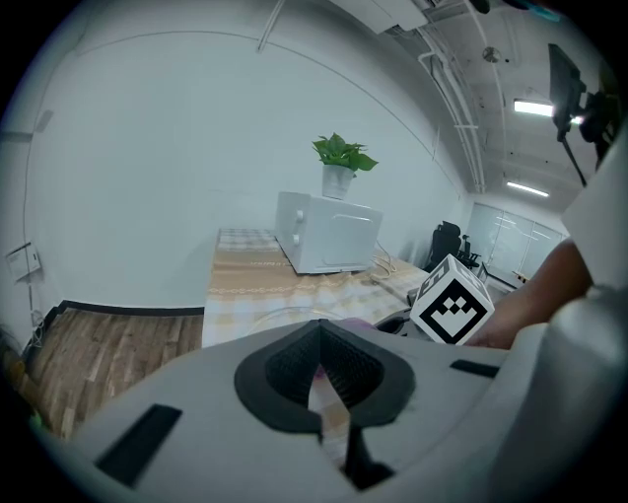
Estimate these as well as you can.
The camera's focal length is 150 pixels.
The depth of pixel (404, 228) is 79 inches.
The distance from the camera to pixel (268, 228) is 42 inches.
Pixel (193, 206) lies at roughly 30 inches from the camera.
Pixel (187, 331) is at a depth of 32 inches.
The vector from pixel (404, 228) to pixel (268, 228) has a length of 76 inches.
